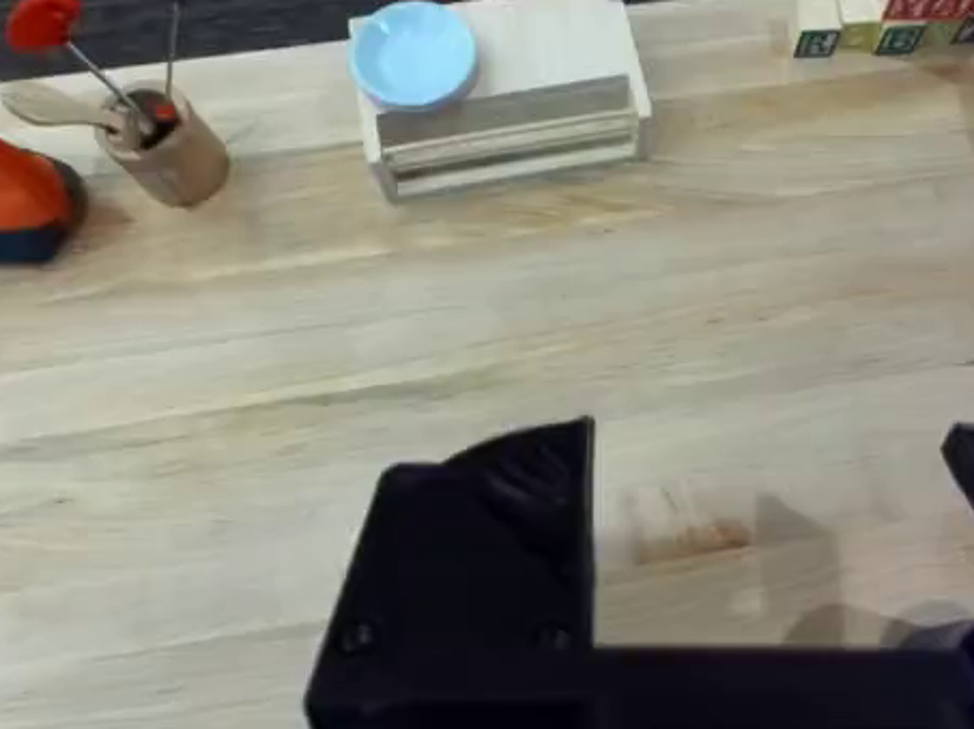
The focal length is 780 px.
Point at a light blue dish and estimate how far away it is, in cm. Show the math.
Location: (411, 54)
Endpoints: (349, 55), (478, 55)
Size in the image = 478 - 349 = 129 px
Physical size ≈ 8.2 cm
Distance = focal length * physical size / size in the image = 780 * 8.2 / 129 = 49.6 cm
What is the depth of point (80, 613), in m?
0.460
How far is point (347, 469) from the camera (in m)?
0.487
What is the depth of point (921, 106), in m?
0.571
